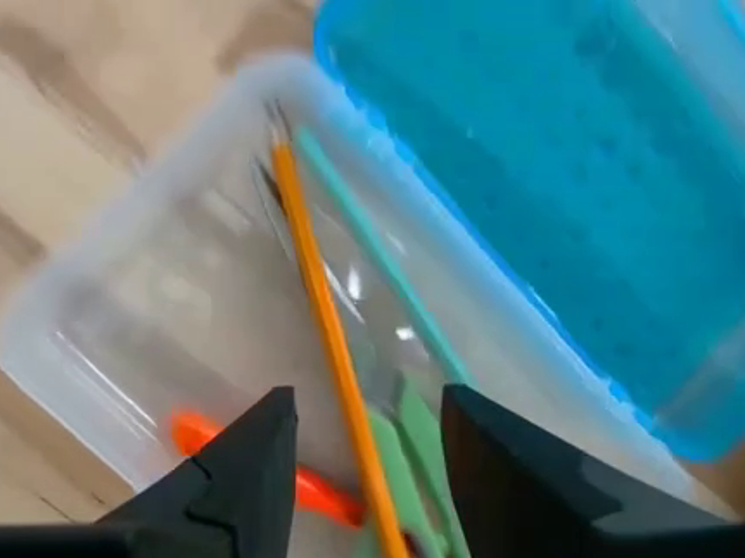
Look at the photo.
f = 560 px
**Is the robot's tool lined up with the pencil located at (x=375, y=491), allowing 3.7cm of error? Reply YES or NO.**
NO

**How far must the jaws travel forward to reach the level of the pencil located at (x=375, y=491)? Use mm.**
72mm

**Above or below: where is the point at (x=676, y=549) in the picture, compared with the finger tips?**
below

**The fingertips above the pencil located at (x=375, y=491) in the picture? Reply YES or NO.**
YES

